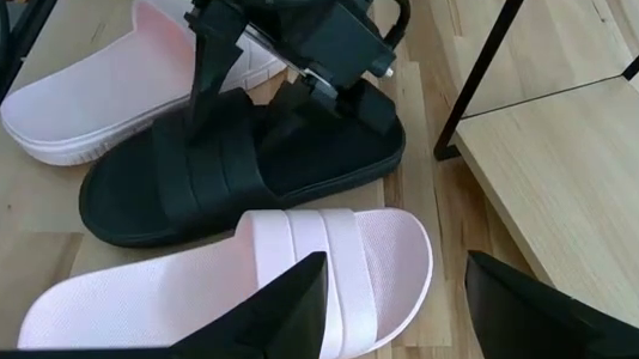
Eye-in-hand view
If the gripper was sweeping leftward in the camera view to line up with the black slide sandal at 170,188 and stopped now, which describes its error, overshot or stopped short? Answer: stopped short
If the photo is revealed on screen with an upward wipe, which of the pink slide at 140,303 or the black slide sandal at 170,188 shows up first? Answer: the pink slide
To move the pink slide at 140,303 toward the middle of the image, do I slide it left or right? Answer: right
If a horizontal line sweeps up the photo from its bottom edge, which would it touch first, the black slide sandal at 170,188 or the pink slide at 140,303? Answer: the pink slide
